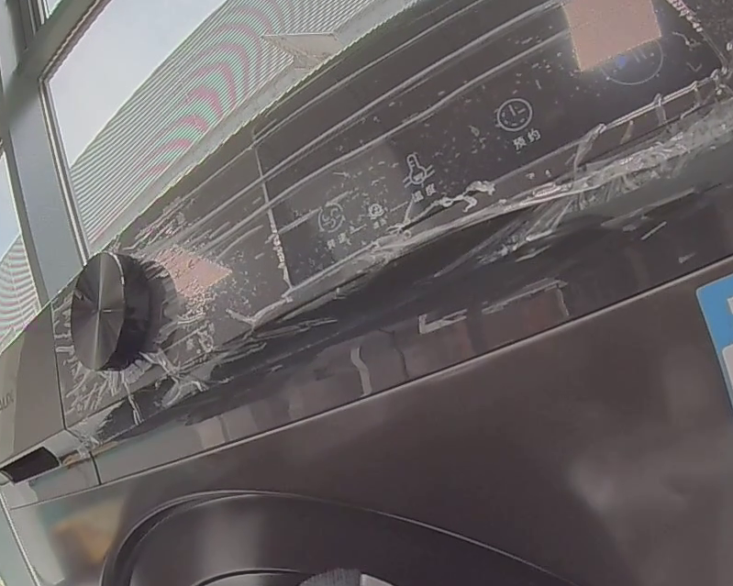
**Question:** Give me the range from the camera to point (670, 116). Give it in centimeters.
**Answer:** Around 11.3 centimeters

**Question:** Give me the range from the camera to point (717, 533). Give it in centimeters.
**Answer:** Around 11.8 centimeters

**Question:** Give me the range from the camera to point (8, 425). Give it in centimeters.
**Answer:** Around 29.8 centimeters

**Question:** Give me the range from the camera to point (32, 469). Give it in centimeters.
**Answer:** Around 30.0 centimeters

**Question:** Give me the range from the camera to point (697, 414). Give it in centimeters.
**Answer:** Around 12.1 centimeters

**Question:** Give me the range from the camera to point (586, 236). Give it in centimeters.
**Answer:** Around 13.1 centimeters

